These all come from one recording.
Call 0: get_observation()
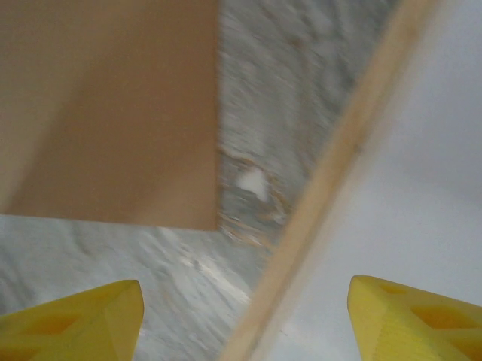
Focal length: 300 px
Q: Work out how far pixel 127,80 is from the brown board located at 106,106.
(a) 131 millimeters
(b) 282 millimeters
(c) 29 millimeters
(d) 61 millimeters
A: c
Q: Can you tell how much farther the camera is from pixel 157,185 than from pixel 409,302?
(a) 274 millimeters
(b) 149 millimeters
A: b
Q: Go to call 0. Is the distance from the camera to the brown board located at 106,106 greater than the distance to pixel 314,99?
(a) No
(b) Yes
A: b
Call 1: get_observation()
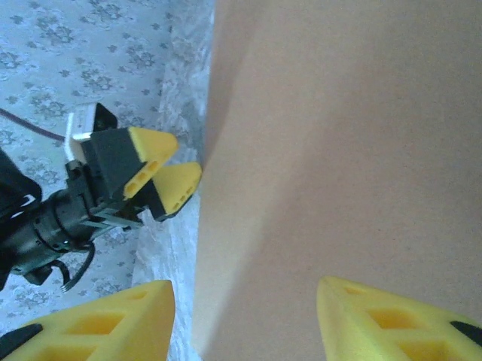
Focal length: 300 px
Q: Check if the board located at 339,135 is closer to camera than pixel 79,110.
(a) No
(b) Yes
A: b
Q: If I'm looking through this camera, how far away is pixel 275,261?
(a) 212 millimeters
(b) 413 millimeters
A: a
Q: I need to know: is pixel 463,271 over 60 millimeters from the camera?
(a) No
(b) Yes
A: b
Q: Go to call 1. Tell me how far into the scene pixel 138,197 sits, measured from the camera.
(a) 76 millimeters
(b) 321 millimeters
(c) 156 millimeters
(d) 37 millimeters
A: b
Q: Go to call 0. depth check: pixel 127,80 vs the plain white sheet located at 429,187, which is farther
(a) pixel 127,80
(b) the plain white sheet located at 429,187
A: a
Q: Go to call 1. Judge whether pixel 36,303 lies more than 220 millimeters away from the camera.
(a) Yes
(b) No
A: a
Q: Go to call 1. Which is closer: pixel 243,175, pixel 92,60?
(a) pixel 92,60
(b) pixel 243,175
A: b
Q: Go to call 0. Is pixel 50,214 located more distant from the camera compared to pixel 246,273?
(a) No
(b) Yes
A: b
